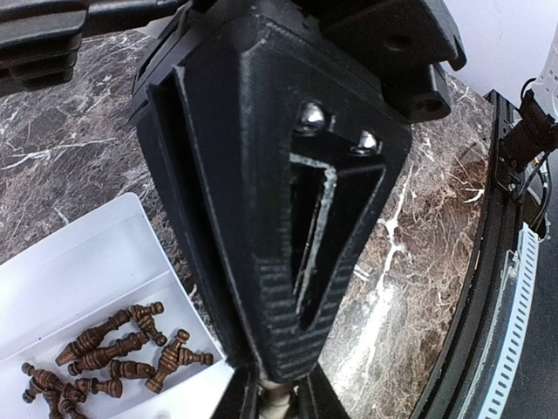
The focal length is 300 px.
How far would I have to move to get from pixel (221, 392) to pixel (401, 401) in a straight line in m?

About 0.165 meters

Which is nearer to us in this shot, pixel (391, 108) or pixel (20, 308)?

Pixel (391, 108)

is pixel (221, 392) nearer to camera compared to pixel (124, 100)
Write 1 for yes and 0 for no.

1

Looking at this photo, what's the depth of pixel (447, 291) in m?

About 0.278 meters

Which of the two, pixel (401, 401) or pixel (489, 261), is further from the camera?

Pixel (489, 261)

